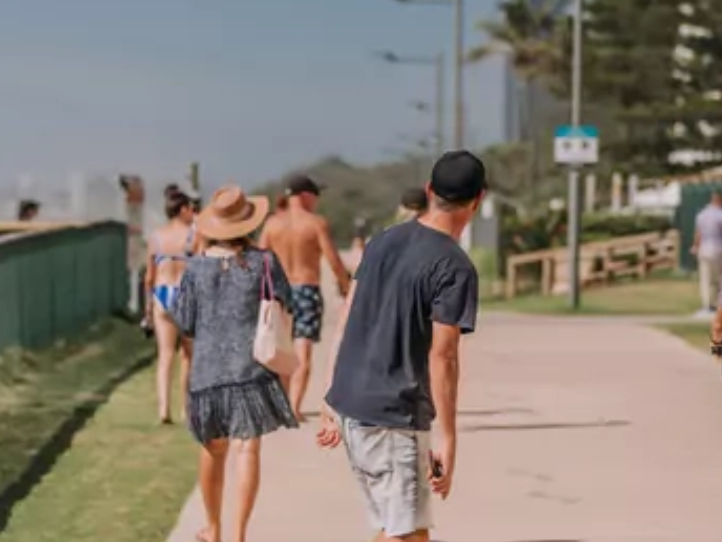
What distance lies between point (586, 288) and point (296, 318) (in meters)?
35.8

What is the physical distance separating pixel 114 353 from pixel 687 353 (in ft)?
20.0

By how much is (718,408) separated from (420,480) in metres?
13.5

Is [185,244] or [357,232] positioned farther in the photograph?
[357,232]

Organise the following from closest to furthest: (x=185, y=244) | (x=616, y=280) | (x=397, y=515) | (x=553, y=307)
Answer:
(x=397, y=515) < (x=185, y=244) < (x=553, y=307) < (x=616, y=280)

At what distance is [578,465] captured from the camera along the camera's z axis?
18.2 metres

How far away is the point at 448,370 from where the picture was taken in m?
9.48

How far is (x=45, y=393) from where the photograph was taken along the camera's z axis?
25.5 meters

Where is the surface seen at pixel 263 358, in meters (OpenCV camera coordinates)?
(-0.42, 0.37, 13.01)

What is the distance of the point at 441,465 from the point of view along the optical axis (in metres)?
9.59

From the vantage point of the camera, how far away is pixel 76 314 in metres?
34.1

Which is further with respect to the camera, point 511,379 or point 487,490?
point 511,379

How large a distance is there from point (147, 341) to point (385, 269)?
2591cm

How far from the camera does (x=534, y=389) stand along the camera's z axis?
25.2m

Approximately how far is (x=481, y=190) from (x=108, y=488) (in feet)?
27.1

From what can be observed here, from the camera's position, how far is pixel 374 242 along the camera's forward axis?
32.0 feet

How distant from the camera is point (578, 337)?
1383 inches

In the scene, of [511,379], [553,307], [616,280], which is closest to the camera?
[511,379]

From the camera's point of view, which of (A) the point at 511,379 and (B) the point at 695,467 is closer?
(B) the point at 695,467

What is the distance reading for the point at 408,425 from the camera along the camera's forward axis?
31.4 ft

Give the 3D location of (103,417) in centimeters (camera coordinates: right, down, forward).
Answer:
(-193, 109, 2288)

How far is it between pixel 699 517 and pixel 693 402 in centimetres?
831

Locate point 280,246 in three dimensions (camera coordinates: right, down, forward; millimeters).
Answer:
(-518, -155, 19512)
